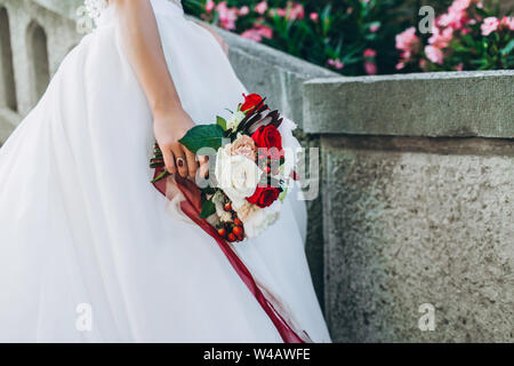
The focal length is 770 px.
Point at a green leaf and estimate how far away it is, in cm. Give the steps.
Location: (203, 137)
Edges: (179, 142), (224, 133)
Span in pixels = √((224 − 179)² + (142 − 133)²) = 46 px
Real span ≈ 7.4 cm
Depth = focal length × real span ÷ span in pixels = 770 × 7.4 ÷ 46 = 123.9 cm
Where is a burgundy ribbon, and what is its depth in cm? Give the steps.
Location: (230, 254)
Edges: (161, 167), (296, 341)
Span in pixels = √((296 − 161)² + (341 − 167)²) = 220 px
Real span ≈ 37.5 cm
Depth = focal length × real span ÷ span in pixels = 770 × 37.5 ÷ 220 = 131.2 cm
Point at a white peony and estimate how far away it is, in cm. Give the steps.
Location: (237, 176)
Edges: (223, 148), (245, 201)
Span in pixels = √((245 − 223)² + (201 − 148)²) = 57 px
Real span ≈ 9.2 cm
Depth = focal length × real span ÷ span in pixels = 770 × 9.2 ÷ 57 = 124.3 cm
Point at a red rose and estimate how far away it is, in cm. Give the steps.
Location: (264, 196)
Edges: (248, 200), (279, 191)
Span in pixels = √((279 − 248)² + (200 − 191)²) = 32 px
Real span ≈ 5.2 cm
Depth = focal length × real span ÷ span in pixels = 770 × 5.2 ÷ 32 = 125.1 cm
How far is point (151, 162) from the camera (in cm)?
130.4
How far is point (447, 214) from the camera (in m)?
1.636
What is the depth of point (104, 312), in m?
1.273
